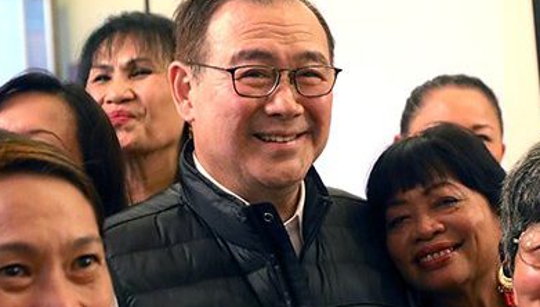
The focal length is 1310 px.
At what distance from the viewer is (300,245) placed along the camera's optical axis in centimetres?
222

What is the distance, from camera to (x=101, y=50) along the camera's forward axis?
3.38 metres

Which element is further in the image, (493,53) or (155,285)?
(493,53)

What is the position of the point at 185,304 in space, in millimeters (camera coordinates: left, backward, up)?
(133, -2098, -241)

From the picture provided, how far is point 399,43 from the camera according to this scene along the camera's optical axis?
17.4 feet

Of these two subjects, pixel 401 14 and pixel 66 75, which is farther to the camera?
pixel 66 75

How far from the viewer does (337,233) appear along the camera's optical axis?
7.53 feet

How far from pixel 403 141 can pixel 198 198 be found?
1.43 ft

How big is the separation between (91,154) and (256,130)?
0.51 meters

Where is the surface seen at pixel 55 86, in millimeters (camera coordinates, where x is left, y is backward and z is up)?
(430, -2669, 135)

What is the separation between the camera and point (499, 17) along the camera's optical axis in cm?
480

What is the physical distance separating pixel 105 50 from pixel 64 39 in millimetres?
6169

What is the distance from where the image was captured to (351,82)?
5.52 meters

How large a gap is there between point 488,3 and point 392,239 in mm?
2670

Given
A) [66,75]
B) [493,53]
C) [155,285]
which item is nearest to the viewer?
[155,285]

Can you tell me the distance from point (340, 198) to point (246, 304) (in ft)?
1.17

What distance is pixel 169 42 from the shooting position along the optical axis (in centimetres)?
337

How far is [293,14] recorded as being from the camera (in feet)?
7.59

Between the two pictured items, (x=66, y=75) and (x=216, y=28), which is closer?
(x=216, y=28)

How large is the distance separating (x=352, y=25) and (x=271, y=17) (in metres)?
3.27

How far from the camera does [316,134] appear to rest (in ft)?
7.53

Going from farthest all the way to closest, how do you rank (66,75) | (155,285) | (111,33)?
1. (66,75)
2. (111,33)
3. (155,285)

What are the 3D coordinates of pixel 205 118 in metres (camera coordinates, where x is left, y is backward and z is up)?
(0.11, -2.30, 0.06)
